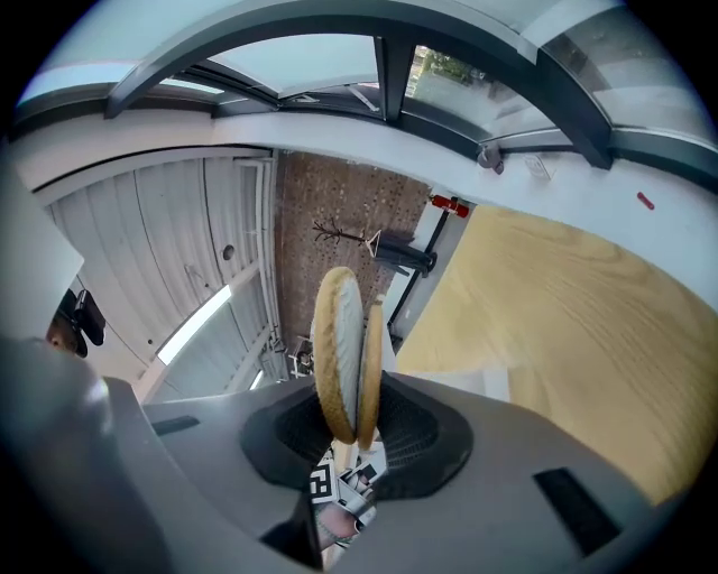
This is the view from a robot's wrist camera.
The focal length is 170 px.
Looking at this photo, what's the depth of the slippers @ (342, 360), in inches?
It's 3.3 inches away.
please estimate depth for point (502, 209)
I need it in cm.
Depth: 26.0 centimeters.
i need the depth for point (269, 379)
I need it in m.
It's about 4.487 meters away.
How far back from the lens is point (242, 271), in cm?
Somewhere near 265.0 centimeters.
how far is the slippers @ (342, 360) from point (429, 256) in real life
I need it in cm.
Around 251.8 centimeters.
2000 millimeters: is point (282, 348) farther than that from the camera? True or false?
true
